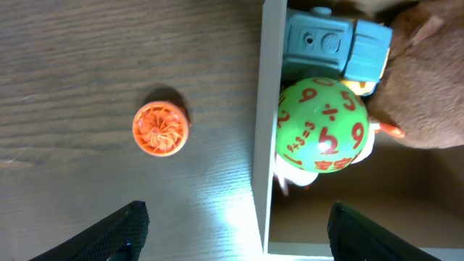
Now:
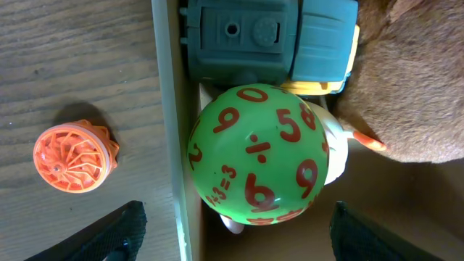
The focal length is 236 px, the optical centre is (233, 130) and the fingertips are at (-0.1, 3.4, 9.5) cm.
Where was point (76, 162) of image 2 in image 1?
[165, 130]
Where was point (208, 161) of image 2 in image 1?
[294, 120]
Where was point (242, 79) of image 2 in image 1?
[309, 74]
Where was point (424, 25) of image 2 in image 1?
[436, 47]
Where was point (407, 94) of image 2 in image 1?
[422, 94]
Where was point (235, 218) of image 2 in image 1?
[306, 162]
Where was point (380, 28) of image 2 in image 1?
[405, 49]
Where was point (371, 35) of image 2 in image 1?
[398, 53]
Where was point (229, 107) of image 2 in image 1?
[309, 88]
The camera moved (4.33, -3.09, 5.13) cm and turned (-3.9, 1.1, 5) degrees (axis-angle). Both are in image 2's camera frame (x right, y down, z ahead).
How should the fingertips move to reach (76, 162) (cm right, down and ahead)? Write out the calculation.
In image 1: (165, 130)
Lens distortion: small
With the camera's turn undone = (165, 130) rotated by (3.9, -1.1, -5) degrees = (160, 120)
Shift in x = 160 − 76 = 84 px
Pixels from centre = 160 − 233 = -73 px
Depth = (focal length × move right − pixels from centre × move ahead) / shift = (236 × 4.33 − (-73) × 5.13) / 84 = (1021.88 − (-374.49)) / 84 = 1396.37 / 84 = 16.6 cm
Right of the camera ≈ -11.3 cm
Down from the camera ≈ 2.2 cm
Offset = (right, down, depth) − fingertips = (-11.3, 2.2, 16.6) − (-0.1, 3.4, 9.5) = (-11.2, -1.2, 7.1) cm
Would closing now pinch that exact spot? no
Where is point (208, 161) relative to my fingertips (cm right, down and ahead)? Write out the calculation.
In image 1: (294, 120)
Lens distortion: small
With the camera's turn undone = (294, 120) rotated by (3.9, -1.1, -5) degrees = (288, 99)
Shift in x = 288 − 208 = 80 px
Pixels from centre = 288 − 233 = 55 px
Depth = (focal length × move right − pixels from centre × move ahead) / shift = (236 × 4.33 − 55 × 5.13) / 80 = (1021.88 − 282.15) / 80 = 739.73 / 80 = 9.2 cm
Right of the camera = (x − centre x) × depth / focal length = (208 − 233) × 9.2 / 236 = -1.0 cm
Down from the camera = (y − centre y) × depth / focal length = (161 − 130) × 9.2 / 236 = 1.2 cm
Offset = (right, down, depth) − fingertips = (-1.0, 1.2, 9.2) − (-0.1, 3.4, 9.5) = (-0.9, -2.2, -0.3) cm
Would closing now pinch that exact spot? no
